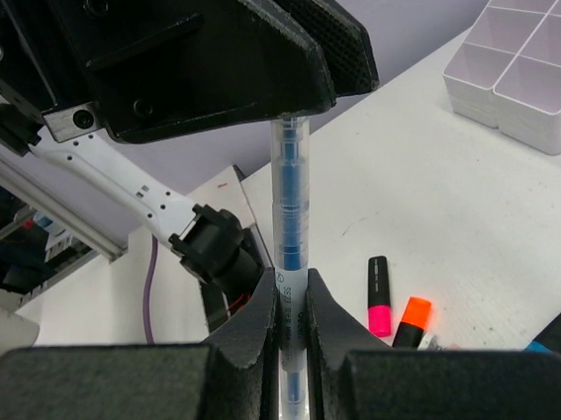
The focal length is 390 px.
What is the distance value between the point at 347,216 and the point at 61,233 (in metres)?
0.897

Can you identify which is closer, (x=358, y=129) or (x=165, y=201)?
(x=165, y=201)

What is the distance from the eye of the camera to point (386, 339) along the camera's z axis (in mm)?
429

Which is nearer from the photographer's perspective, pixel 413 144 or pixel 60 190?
pixel 413 144

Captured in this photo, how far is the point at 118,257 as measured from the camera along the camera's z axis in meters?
0.809

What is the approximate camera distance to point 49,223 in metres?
1.101

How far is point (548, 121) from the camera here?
1.420 ft

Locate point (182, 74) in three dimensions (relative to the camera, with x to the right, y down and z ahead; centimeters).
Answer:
(-2.4, -3.4, 9.9)

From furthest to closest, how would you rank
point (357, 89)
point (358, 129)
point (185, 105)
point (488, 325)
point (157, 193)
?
point (358, 129) > point (157, 193) > point (488, 325) > point (185, 105) > point (357, 89)

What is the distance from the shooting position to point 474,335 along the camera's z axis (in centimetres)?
38.7

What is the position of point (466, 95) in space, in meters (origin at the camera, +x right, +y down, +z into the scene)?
(0.264, -0.163, 0.540)

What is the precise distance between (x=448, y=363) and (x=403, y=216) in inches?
20.31

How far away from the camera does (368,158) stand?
63.1cm

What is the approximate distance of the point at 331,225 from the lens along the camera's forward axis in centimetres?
57.9

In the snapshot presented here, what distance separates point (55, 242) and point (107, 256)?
15.78 inches

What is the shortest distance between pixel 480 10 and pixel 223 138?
0.569 metres

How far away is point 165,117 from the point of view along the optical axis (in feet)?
0.373
